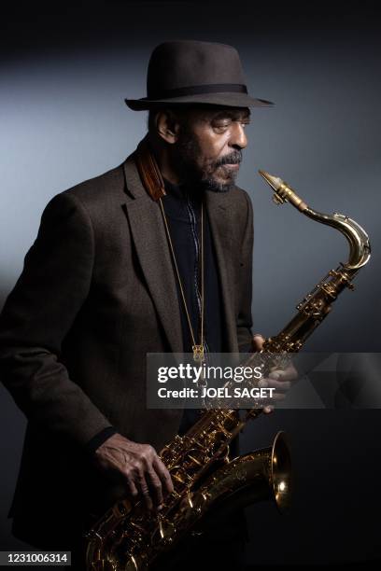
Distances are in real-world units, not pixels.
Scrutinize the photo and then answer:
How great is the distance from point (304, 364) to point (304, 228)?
60 centimetres

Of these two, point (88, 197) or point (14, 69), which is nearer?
point (88, 197)

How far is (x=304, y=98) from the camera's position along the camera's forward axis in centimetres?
382

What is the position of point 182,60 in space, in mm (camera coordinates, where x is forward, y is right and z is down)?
(2467, -22, -622)

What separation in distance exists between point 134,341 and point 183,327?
0.21 m

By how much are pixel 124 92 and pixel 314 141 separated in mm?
835

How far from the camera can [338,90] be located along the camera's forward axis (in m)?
3.82

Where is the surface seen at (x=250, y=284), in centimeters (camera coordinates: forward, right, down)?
(290, 20, 0)

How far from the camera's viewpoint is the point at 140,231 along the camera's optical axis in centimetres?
244

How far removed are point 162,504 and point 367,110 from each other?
2.04 m

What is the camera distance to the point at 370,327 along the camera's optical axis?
3953 mm

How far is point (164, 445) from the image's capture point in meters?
2.50

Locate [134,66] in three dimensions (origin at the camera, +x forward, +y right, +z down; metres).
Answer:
(3.75, -0.24, -0.92)

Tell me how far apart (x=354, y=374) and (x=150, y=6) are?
1772mm

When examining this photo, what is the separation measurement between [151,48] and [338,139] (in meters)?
0.88

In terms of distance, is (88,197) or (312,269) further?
(312,269)

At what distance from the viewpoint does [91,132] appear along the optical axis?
3.75 m

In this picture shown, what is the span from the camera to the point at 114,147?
3783 millimetres

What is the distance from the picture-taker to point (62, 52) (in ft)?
12.2

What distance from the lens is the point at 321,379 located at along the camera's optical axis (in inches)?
143
